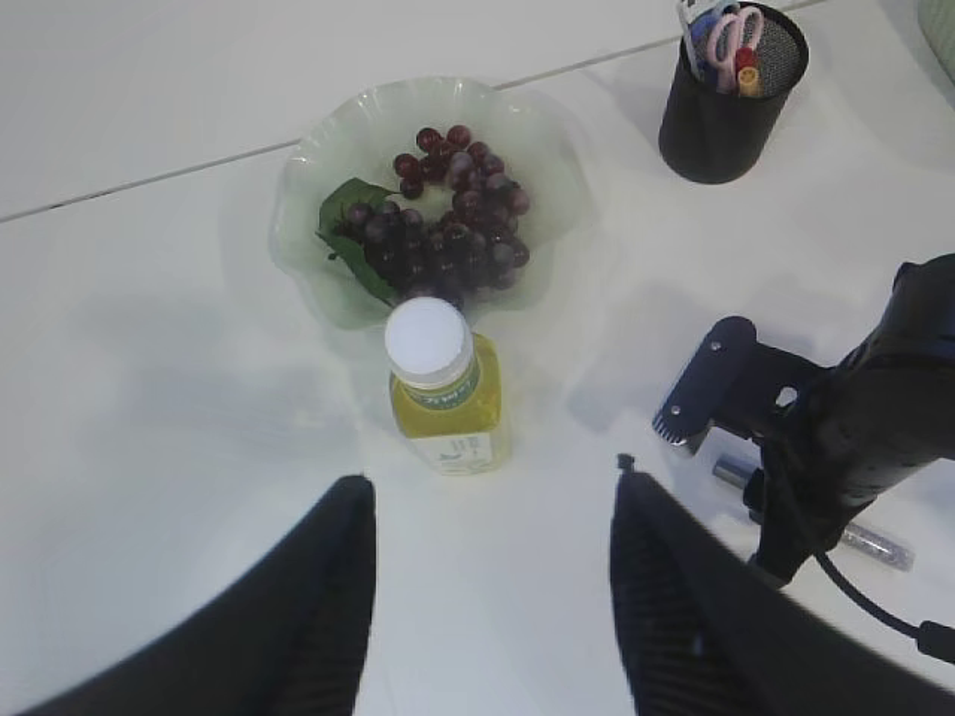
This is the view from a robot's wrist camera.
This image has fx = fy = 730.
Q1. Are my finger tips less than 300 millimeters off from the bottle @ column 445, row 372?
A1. Yes.

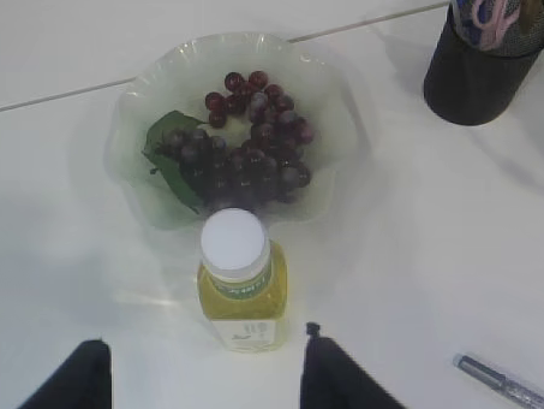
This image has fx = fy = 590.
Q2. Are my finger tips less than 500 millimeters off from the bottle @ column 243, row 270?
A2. Yes.

